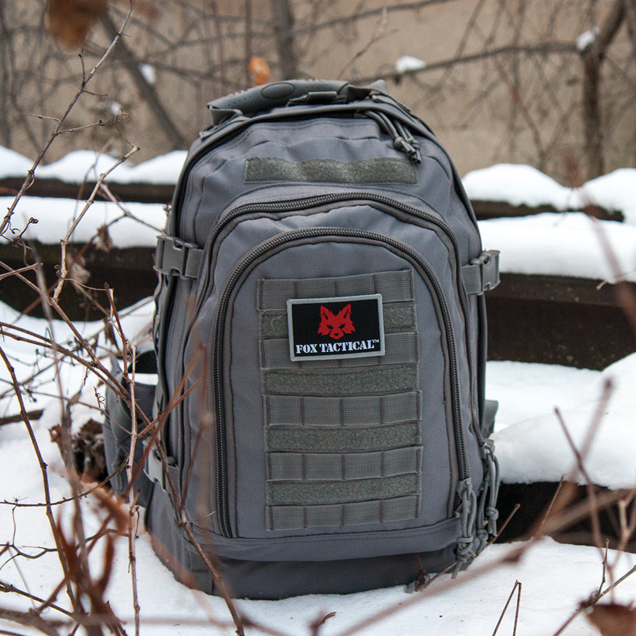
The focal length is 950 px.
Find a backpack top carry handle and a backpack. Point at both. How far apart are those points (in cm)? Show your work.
Backpack top carry handle: pixel (291, 95), depth ≈ 97.2 cm
Backpack: pixel (315, 351), depth ≈ 79.9 cm
Gap across the image ≈ 25.7 cm
Depth gap = 97.2 - 79.9 = 17.3 cm
Distance = √(gap across the image² + depth gap²) = √(25.7² + 17.3²) = 31.0 cm
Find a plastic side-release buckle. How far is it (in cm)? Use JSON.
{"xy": [482, 273], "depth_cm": 88.9}
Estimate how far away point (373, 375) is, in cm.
81.1
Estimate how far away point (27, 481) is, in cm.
97.5
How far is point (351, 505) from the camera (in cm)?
81.9
